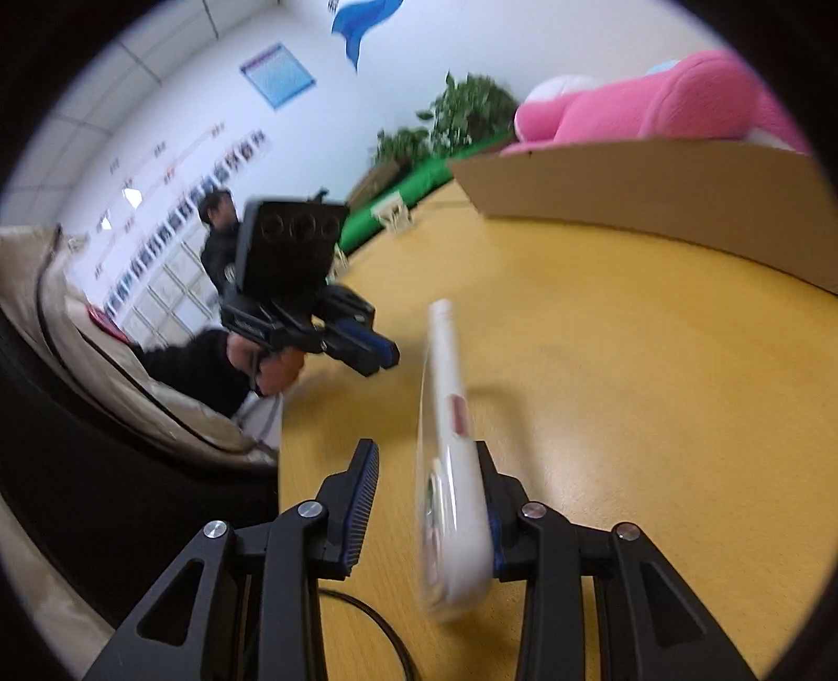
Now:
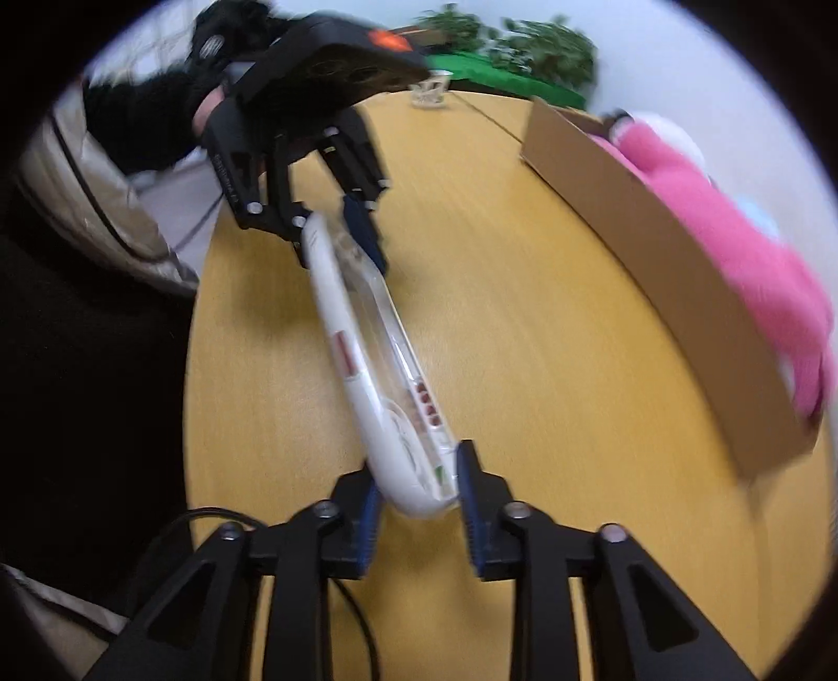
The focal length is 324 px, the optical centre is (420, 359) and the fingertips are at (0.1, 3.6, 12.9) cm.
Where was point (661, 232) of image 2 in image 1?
[583, 166]
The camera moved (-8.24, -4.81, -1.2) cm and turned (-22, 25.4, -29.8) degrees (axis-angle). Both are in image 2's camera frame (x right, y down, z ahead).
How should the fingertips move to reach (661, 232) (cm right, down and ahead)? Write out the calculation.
In image 1: (583, 166)
Lens distortion: too large to triangulate
Depth ≈ 20.1 cm
Right of the camera ≈ 20.3 cm
Down from the camera ≈ -10.7 cm
Offset = (right, down, depth) - fingertips = (20.3, -10.7, 20.1) - (0.1, 3.6, 12.9) = (20.2, -14.3, 7.2) cm
Is that point where the fingertips would close? no
